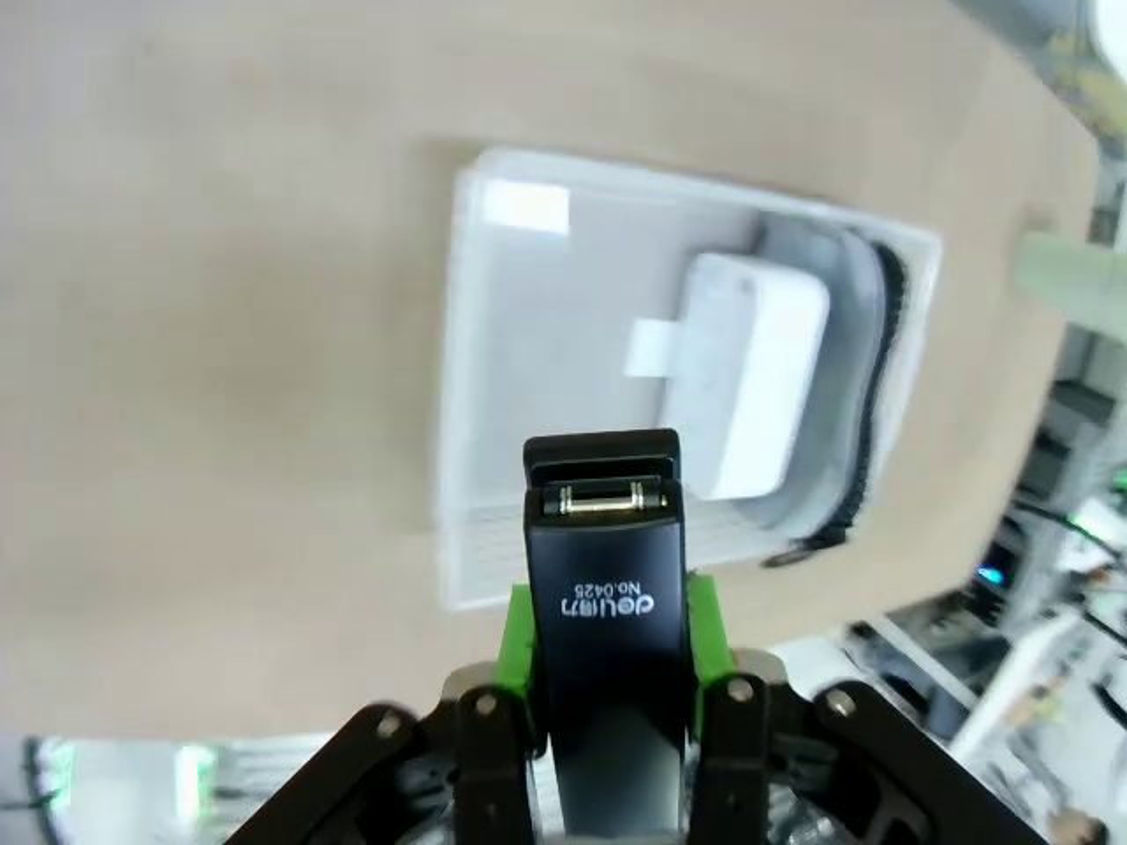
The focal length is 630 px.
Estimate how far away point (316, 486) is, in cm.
32.9
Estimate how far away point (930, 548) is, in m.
0.645
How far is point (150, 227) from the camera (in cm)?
23.6
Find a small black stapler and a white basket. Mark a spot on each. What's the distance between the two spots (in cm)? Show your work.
Small black stapler: at (603, 530), depth ≈ 11.2 cm
White basket: at (462, 370), depth ≈ 33.3 cm
Difference in the image plane ≈ 8.8 cm
Depth difference = 33.3 - 11.2 = 22.1 cm
Total distance = sqrt(difference in the image plane^2 + depth difference^2) = sqrt(8.8^2 + 22.1^2) = 23.8 cm
